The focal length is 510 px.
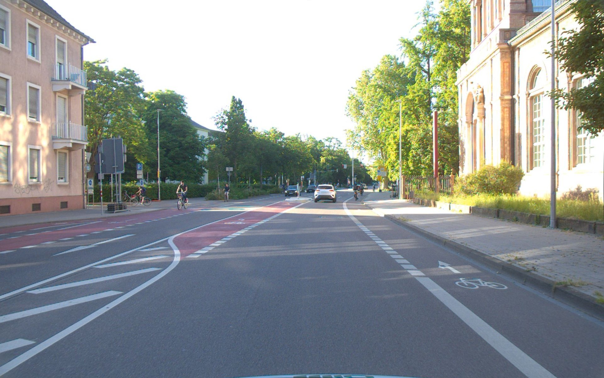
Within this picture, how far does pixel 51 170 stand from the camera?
31.1m

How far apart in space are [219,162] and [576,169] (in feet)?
121

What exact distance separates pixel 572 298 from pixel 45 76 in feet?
103

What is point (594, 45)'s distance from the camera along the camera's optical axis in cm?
980

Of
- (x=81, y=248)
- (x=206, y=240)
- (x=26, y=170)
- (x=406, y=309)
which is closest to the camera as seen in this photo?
(x=406, y=309)

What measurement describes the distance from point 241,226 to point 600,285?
520 inches

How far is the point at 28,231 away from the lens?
62.8 feet

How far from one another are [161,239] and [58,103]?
73.1ft

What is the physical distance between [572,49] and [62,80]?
3130 cm

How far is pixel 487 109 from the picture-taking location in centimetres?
3581

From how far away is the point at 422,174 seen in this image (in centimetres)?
4626

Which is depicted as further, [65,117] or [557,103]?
[65,117]

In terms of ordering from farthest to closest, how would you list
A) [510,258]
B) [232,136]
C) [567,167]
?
[232,136] > [567,167] > [510,258]

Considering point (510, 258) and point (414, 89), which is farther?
point (414, 89)

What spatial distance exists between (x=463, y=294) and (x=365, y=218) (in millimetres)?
16073

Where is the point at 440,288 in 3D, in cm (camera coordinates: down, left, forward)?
(150, -205, 781)

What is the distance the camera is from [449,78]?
171 ft

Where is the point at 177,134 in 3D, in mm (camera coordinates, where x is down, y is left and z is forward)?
(-6434, 16859, 65978)

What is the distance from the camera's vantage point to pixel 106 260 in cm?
1009

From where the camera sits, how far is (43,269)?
9285 millimetres

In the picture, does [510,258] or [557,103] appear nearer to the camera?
[510,258]

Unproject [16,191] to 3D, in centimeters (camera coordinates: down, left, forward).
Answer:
(29, 1576, 2756)

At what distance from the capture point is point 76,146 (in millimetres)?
33281
